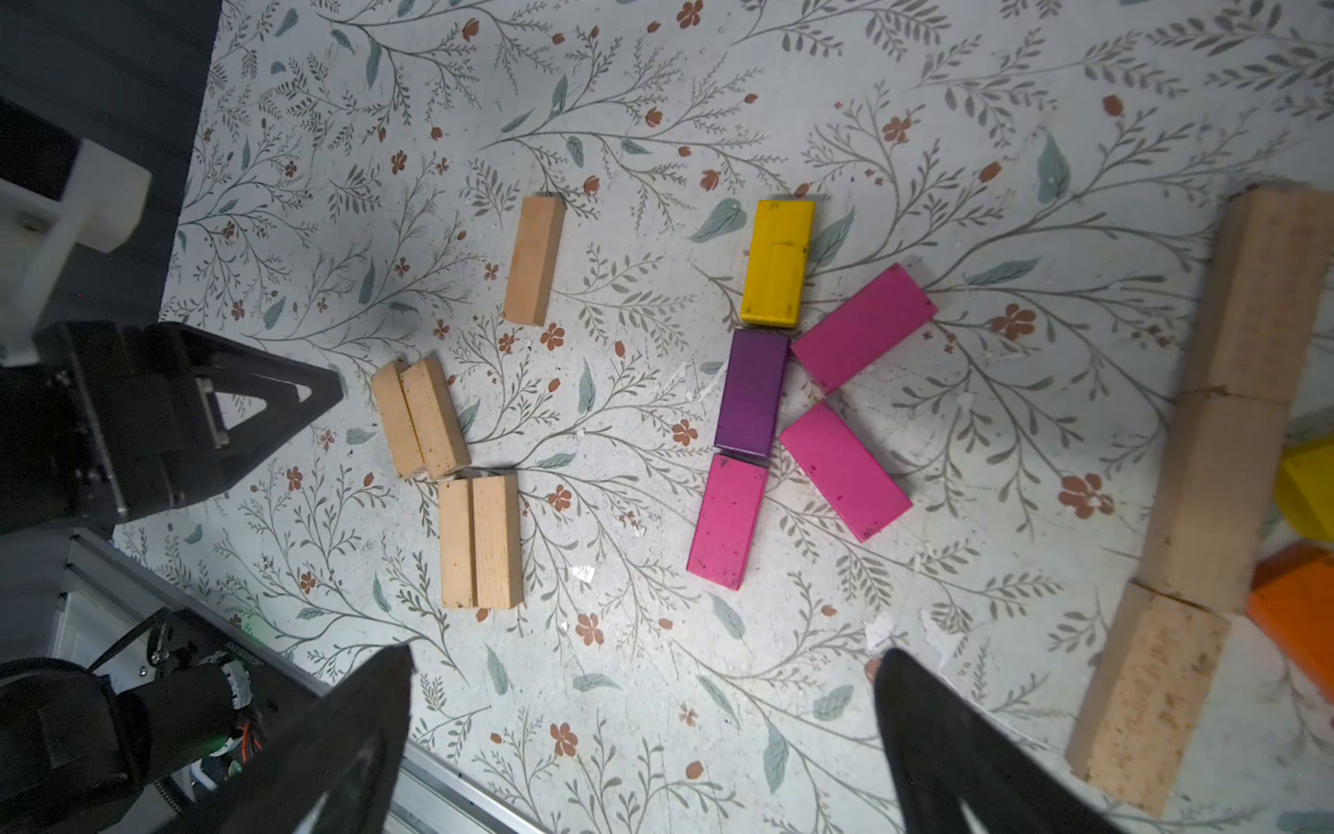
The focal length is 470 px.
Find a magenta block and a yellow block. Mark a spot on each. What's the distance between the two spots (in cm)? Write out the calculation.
Magenta block: pixel (891, 308), depth ≈ 22.2 cm
Yellow block: pixel (775, 276), depth ≈ 24.1 cm
Difference across the image ≈ 5.3 cm
Depth difference = 24.1 − 22.2 = 1.9 cm
Distance = √(difference across the image² + depth difference²) = √(5.3² + 1.9²) = 5.6 cm
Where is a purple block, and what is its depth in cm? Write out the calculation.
Position in the image: (747, 415)
Opposite edges: (741, 452), (763, 331)
Size in pixels = √((763 − 741)² + (452 − 331)²) = 123 px
Physical size ≈ 6.0 cm
Depth = focal length × physical size / size in pixels = 470 × 6.0 / 123 = 22.9 cm
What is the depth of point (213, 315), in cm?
43.8
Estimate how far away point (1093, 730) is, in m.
0.188
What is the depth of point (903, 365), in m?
0.231
